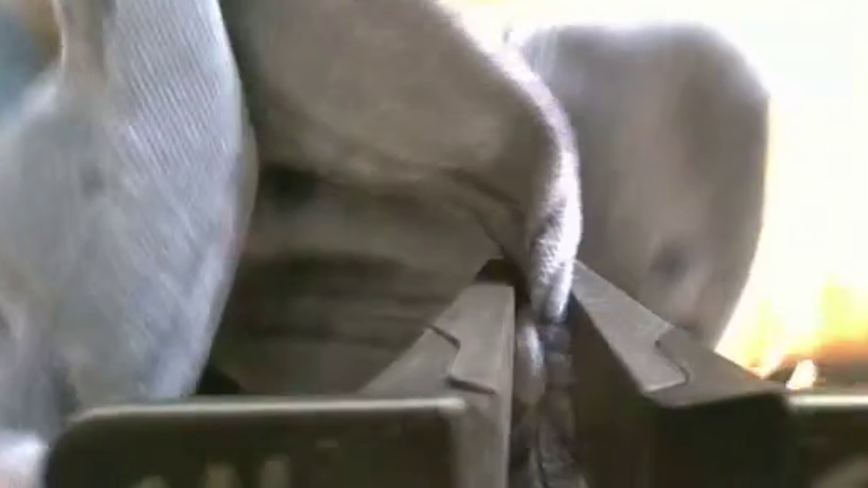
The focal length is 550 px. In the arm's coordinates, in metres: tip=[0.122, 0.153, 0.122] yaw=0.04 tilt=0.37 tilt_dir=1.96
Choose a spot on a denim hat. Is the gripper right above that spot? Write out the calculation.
Denim hat: pixel (361, 171)
Going straight down, the gripper lands at: (549, 225)
Error right in the image: about -0.040 m
Error up in the image: about 0.022 m
Image right, in the arm's axes = (cos(yaw), sin(yaw)) = (cos(0.04), sin(0.04)) = (0.999, 0.040)
Image up, in the arm's axes = (-sin(yaw), cos(yaw)) = (-0.040, 0.999)
Move = error right * image right + error up * image up = -0.040 * (0.999, 0.040) + 0.022 * (-0.040, 0.999) = (-0.041, 0.020) m
New position = tip + move = (0.122, 0.153) + (-0.041, 0.020) = (0.081, 0.173) m
Length of the move = sqrt((-0.041)^2 + 0.020^2) = 0.046 m
Lined up (within 0.02 m)? 0.046 >= 0.02, so no
